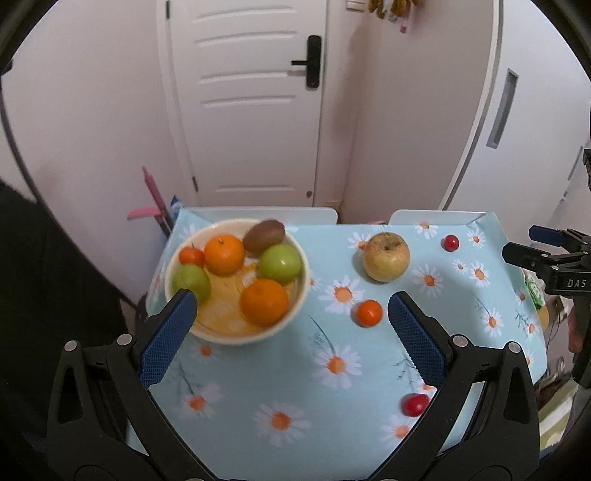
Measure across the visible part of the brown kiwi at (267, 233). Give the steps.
Real size ~ 6.3 cm
Endpoints: (244, 248), (283, 224)
Size in the image = sqrt((283 - 244)**2 + (248 - 224)**2) = 46 px
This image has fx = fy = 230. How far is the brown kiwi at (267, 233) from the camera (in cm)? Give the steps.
Distance from the camera = focal length * real size / size in the image = 230 * 6.3 / 46 = 31.5 cm
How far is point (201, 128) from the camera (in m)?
1.036
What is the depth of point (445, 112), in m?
0.386
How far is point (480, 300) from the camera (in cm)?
28.8
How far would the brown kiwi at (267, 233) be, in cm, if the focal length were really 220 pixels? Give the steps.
Distance from the camera = focal length * real size / size in the image = 220 * 6.3 / 46 = 30.1 cm
